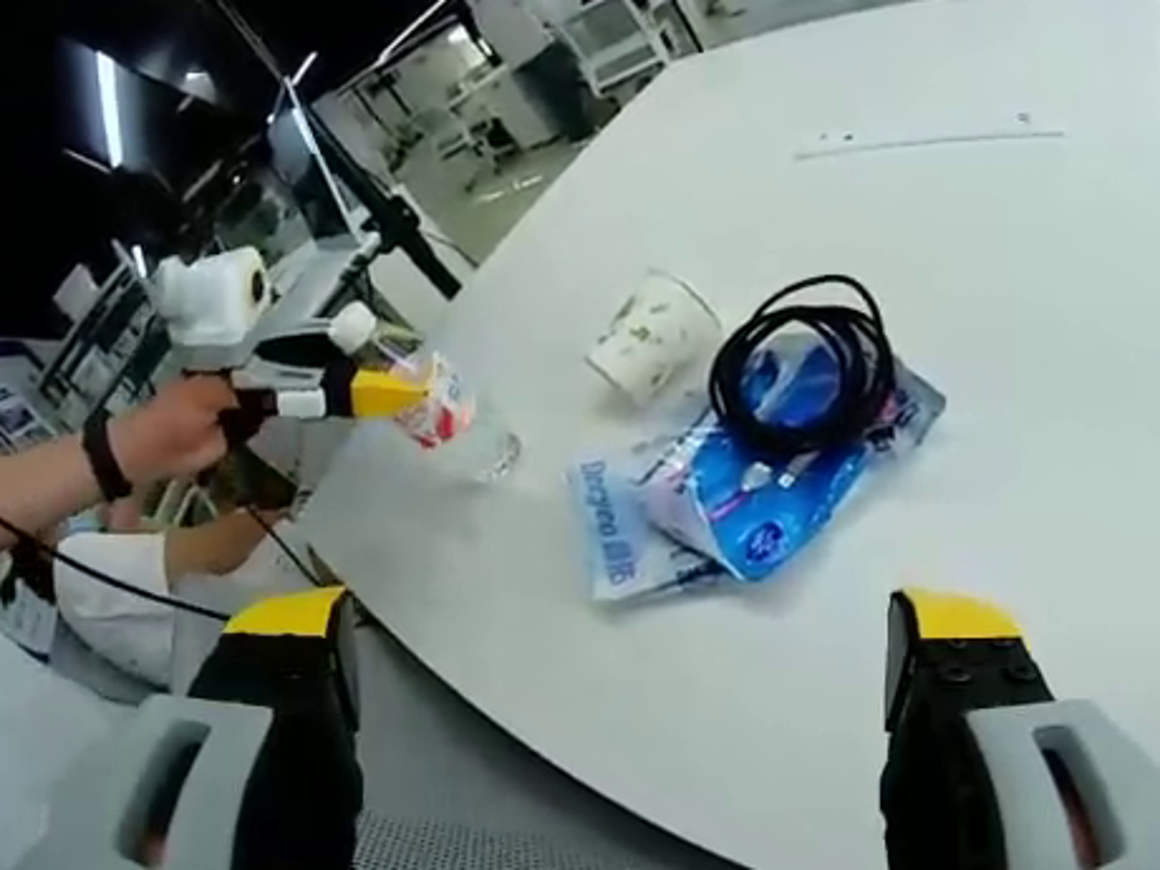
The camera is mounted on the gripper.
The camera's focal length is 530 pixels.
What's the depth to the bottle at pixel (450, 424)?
35.4 centimetres

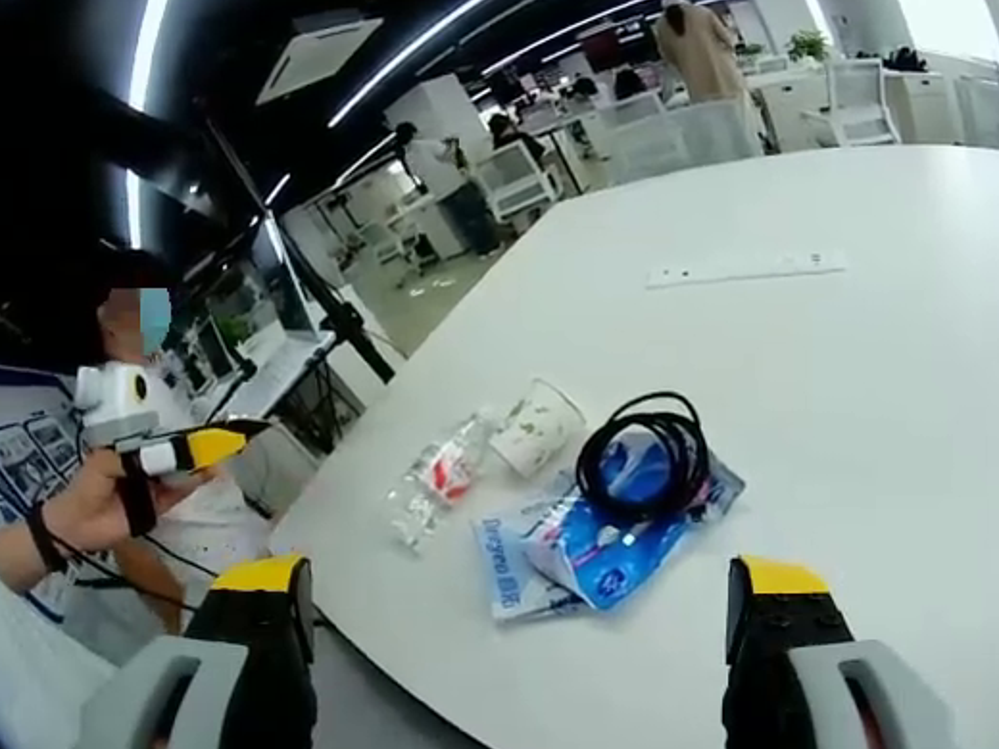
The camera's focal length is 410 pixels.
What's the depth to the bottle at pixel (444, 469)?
40.2 centimetres

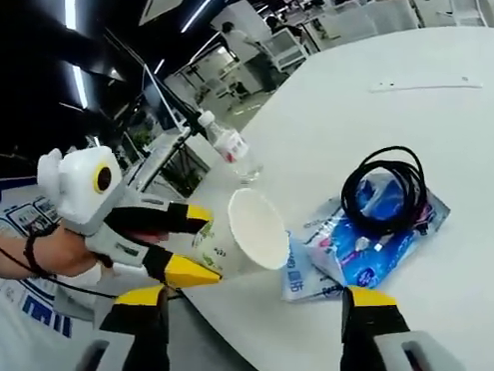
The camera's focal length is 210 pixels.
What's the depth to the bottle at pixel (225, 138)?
40.0 centimetres

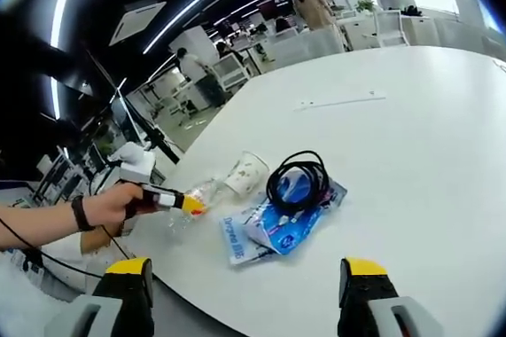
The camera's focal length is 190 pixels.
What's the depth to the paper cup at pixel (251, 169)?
36.4 centimetres

